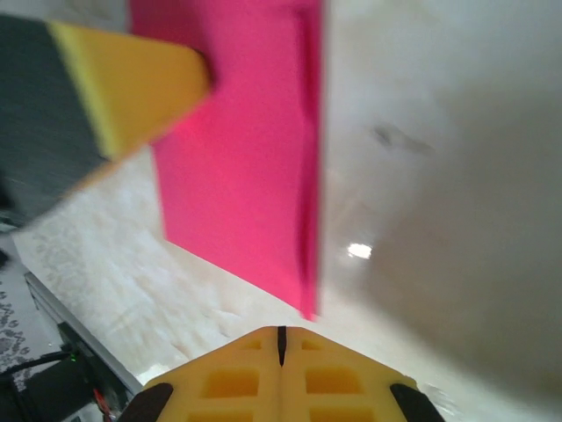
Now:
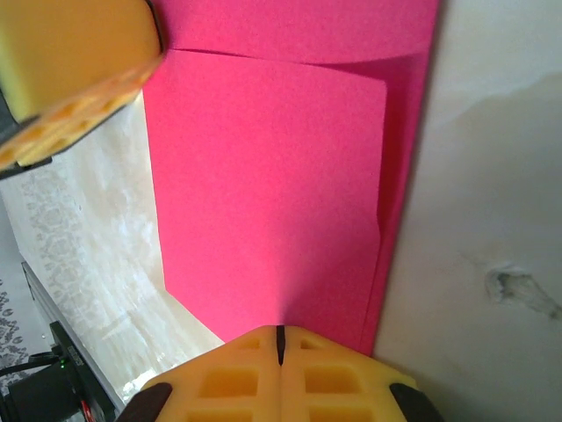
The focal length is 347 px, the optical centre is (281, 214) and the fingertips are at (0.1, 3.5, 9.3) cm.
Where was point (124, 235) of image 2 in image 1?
[127, 201]
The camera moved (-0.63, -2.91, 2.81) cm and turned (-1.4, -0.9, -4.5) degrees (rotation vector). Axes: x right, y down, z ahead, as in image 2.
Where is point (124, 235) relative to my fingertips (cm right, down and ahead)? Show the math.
In image 1: (127, 201)
Lens distortion: small
With the camera's turn undone = (127, 201) rotated by (1.4, 0.9, 4.5) degrees = (135, 181)
Disparity in y = 181 − 235 = -54 px
Pixels from centre = 181 − 214 = -33 px
Depth = (focal length × move down − pixels from centre × move ahead) ÷ disparity = (347 × (-2.91) − (-33) × 2.81) ÷ (-54) = (-1009.77 − (-92.73)) ÷ (-54) = -917.04 ÷ (-54) = 17.0 cm
Right of the camera = (x − centre x) × depth ÷ focal length = (124 − 281) × 17.0 ÷ 347 = -7.7 cm
Down from the camera = (y − centre y) × depth ÷ focal length = (235 − 214) × 17.0 ÷ 347 = 1.0 cm
From the fingertips = (right, down, depth) − fingertips = (-7.7, 1.0, 17.0) − (0.1, 3.5, 9.3) = (-7.8, -2.5, 7.7) cm
Between the fingers? no
